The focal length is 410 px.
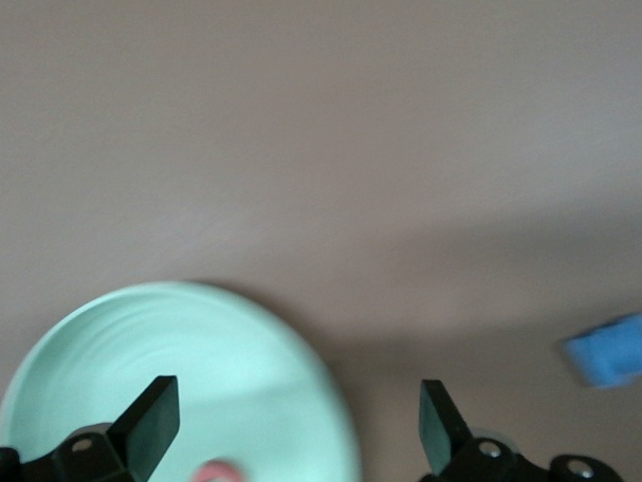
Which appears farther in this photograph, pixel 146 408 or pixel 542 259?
pixel 542 259

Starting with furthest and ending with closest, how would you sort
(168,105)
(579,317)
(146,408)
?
1. (168,105)
2. (579,317)
3. (146,408)

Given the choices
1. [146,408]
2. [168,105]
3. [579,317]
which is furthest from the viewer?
[168,105]

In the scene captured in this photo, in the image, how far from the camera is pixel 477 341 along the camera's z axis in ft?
0.76

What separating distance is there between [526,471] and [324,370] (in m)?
0.15

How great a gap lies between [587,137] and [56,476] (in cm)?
27.1

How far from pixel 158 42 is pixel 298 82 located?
0.298 feet

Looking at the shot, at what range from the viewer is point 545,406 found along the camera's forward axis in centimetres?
22.7

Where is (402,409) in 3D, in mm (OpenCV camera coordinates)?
(47, 97, 234)

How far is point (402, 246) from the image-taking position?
235 millimetres

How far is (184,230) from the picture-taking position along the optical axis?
248 millimetres

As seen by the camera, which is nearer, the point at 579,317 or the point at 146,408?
the point at 146,408

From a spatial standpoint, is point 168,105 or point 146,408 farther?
point 168,105

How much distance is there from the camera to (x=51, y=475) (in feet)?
0.33

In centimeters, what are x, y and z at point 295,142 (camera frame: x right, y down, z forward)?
(-1.5, -5.8, 24.1)

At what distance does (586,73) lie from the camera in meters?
0.23

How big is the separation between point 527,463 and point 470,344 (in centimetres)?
12.7

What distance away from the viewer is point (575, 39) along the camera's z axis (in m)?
0.23

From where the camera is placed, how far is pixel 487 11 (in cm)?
23.0

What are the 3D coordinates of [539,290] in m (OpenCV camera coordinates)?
(0.123, 0.028, 0.227)

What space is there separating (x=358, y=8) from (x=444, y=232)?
139mm

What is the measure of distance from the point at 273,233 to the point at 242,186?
1.31 inches

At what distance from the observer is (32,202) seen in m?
0.26
